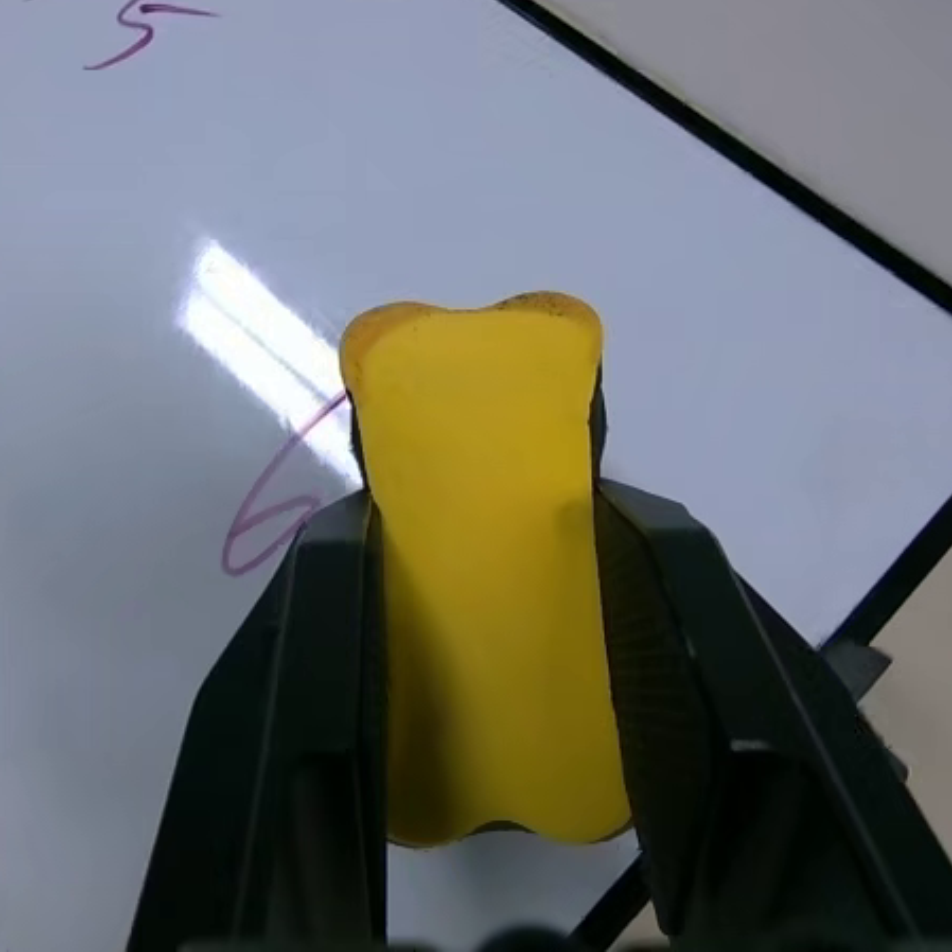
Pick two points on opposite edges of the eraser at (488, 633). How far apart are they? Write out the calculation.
Actual size ≈ 6.0 cm
Edges: (468, 310), (500, 824)
Size in pixels = √((500 - 468)² + (824 - 310)²) = 515 px
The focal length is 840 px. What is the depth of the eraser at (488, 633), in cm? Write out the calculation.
Distance from the camera = focal length × actual size / size in pixels = 840 × 6.0 / 515 = 9.8 cm
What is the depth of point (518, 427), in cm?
9.9
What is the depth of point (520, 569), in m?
0.095
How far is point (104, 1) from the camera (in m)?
0.187
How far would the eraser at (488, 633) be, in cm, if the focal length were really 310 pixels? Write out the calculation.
Distance from the camera = focal length × actual size / size in pixels = 310 × 6.0 / 515 = 3.6 cm
